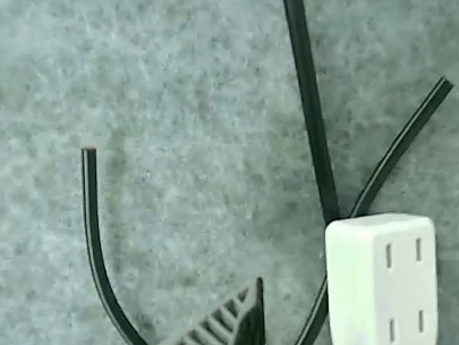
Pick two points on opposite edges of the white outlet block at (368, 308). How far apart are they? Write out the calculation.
Actual size ~ 2.9 cm
Edges: (329, 310), (436, 305)
Apparent size = sqrt((436 - 329)**2 + (310 - 305)**2) = 107 px
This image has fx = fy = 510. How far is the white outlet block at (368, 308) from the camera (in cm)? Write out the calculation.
Distance from the camera = focal length * actual size / apparent size = 510 * 2.9 / 107 = 13.8 cm
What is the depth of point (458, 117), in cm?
15.6
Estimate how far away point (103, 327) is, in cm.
15.1
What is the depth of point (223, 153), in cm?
14.9
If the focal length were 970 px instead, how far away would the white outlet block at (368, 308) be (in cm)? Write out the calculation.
Distance from the camera = focal length * actual size / apparent size = 970 * 2.9 / 107 = 26.3 cm
